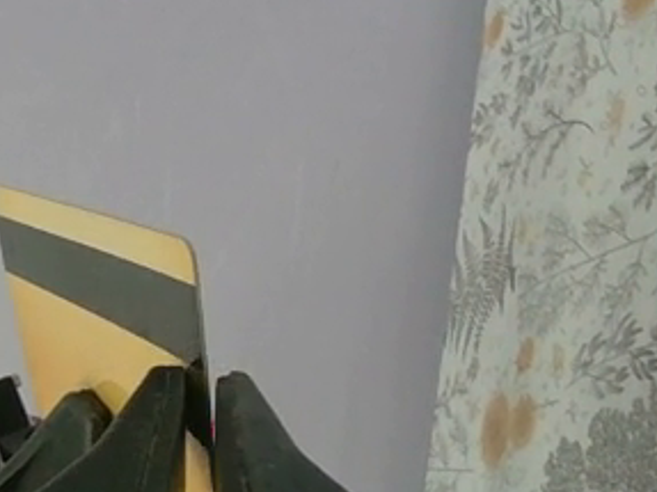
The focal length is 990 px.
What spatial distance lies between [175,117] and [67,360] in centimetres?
59.1

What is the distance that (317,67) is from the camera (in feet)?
2.598

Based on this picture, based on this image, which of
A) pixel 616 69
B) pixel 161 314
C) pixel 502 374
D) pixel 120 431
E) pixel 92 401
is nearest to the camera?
pixel 120 431

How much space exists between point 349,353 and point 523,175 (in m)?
0.204

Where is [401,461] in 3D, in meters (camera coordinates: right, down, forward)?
(0.053, 0.162, 0.755)

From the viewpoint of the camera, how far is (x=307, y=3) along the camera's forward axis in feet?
2.617

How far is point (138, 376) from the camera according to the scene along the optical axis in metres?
0.160

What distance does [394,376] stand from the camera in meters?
0.765

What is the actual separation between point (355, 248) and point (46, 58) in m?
0.280

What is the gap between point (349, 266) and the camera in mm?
772

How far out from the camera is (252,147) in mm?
772

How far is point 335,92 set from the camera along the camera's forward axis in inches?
31.17

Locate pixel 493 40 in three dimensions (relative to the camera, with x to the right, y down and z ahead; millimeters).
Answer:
(117, -149, 741)

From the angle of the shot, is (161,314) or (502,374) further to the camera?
(502,374)

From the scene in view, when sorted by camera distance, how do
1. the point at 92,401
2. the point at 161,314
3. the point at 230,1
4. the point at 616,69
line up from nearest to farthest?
the point at 161,314 < the point at 92,401 < the point at 616,69 < the point at 230,1

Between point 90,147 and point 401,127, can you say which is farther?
point 401,127

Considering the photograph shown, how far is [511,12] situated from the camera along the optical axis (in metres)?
0.715

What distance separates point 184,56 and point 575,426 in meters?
0.425

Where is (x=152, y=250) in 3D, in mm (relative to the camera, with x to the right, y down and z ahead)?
(-26, 1, 143)

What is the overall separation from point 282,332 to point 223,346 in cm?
4.7

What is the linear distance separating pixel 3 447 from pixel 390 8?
586mm

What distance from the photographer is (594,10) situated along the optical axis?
0.577m
